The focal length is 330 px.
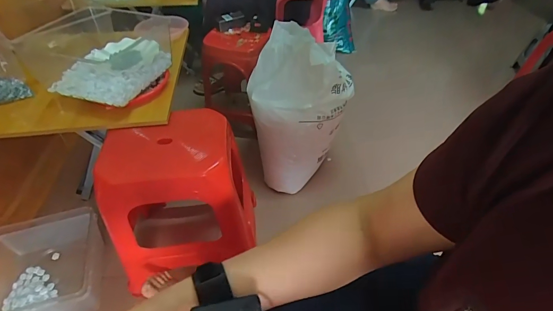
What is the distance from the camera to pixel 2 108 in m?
1.01

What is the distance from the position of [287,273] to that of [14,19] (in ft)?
5.00

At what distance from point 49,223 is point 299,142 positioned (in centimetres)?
88.0

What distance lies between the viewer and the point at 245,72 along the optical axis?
1.46 metres

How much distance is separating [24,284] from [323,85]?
113.5 cm

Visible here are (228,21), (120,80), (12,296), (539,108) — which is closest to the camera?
(539,108)

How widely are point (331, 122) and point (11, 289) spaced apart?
3.788 feet

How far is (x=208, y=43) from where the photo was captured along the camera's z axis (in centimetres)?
138.7

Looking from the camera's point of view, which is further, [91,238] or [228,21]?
[228,21]

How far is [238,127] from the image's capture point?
5.296ft

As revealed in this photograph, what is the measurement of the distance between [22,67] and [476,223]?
1194mm

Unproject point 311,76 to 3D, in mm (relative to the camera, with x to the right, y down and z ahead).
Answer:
(113, -252, 1029)

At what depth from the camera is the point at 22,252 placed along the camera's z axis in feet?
3.71

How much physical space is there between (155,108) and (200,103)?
982mm

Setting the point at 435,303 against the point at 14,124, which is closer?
the point at 435,303

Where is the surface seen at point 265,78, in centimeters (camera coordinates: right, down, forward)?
(-3.9, -29.3, 123.9)

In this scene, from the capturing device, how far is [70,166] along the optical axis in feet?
4.67

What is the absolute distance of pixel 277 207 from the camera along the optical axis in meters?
1.34

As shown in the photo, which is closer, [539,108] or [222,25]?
[539,108]

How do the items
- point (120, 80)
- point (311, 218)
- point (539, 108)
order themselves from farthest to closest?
1. point (120, 80)
2. point (311, 218)
3. point (539, 108)

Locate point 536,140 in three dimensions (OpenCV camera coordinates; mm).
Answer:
(166, -10, 201)

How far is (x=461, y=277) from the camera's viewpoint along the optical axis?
9.94 inches

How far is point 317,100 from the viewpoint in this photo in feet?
3.53
